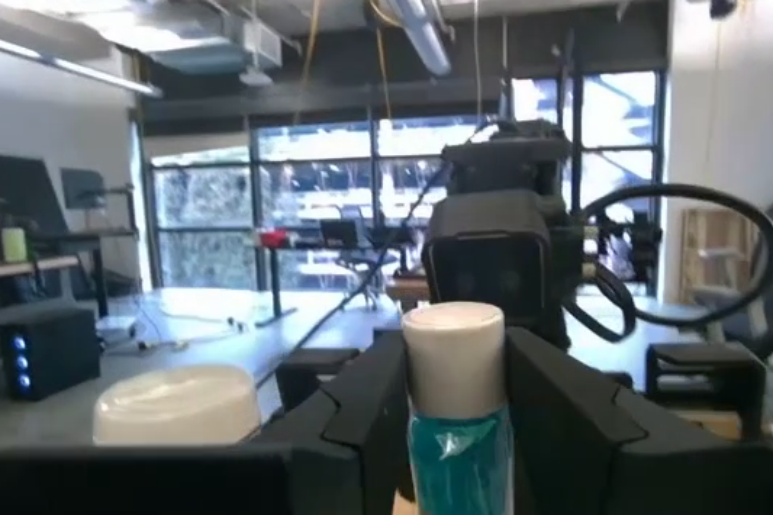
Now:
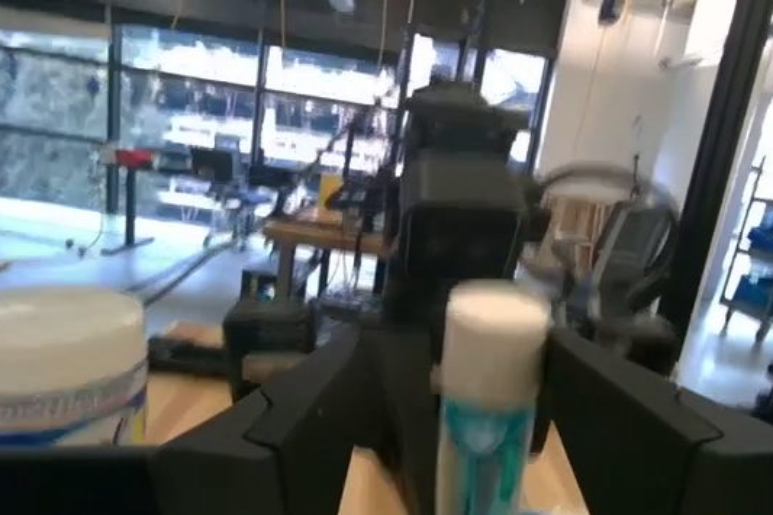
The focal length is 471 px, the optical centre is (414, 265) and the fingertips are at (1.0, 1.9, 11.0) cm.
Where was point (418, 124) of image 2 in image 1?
[458, 170]
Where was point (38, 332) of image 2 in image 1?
[170, 408]
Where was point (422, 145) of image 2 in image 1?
[461, 189]
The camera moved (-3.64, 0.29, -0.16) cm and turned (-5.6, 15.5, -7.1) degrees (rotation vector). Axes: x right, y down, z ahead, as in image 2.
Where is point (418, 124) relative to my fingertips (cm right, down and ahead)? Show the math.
Match in image 1: (458, 170)
Lens distortion: small
With the camera's turn undone = (458, 170) rotated by (5.6, -15.5, 7.1) degrees = (344, 118)
Parallax in x = 344 − 418 = -74 px
Pixels from centre = 344 − 414 = -70 px
Depth = (focal length × move right − pixels from centre × move ahead) / parallax = (471 × (-3.64) − (-70) × (-0.16)) / (-74) = (-1714.44 − 11.2) / (-74) = -1725.64 / (-74) = 23.3 cm
Right of the camera = (x − centre x) × depth / focal length = (418 − 414) × 23.3 / 471 = 0.2 cm
Down from the camera = (y − centre y) × depth / focal length = (124 − 265) × 23.3 / 471 = -7.0 cm
Offset = (right, down, depth) − fingertips = (0.2, -7.0, 23.3) − (1.0, 1.9, 11.0) = (-0.8, -8.9, 12.3) cm
Between the fingers? no
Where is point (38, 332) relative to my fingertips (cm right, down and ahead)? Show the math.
Match in image 1: (170, 408)
Lens distortion: small
With the camera's turn undone = (170, 408) rotated by (5.6, -15.5, 7.1) degrees = (-31, 338)
Parallax in x = -31 − 38 = -69 px
Pixels from centre = -31 − 414 = -445 px
Depth = (focal length × move right − pixels from centre × move ahead) / parallax = (471 × (-3.64) − (-445) × (-0.16)) / (-69) = (-1714.44 − 71.2) / (-69) = -1785.64 / (-69) = 25.9 cm
Right of the camera ≈ -21.0 cm
Down from the camera ≈ 3.7 cm
Offset = (right, down, depth) − fingertips = (-21.0, 3.7, 25.9) − (1.0, 1.9, 11.0) = (-22.0, 1.8, 14.9) cm
Between the fingers? no
